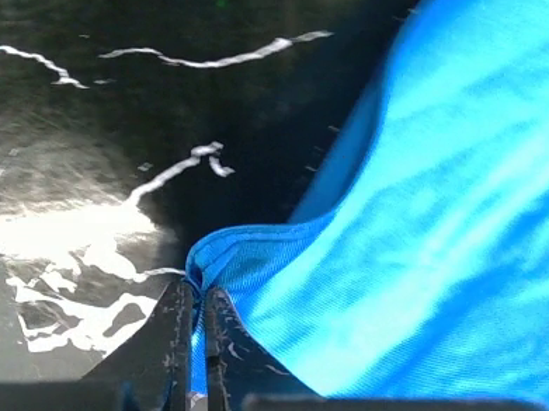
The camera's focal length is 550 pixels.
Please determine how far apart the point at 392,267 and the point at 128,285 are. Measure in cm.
8.5 cm

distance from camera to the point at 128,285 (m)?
0.166 m

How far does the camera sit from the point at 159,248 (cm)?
16.2 cm

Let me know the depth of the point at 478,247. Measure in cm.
18.9 cm

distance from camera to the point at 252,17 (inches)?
5.2 in

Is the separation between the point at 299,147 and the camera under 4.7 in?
No

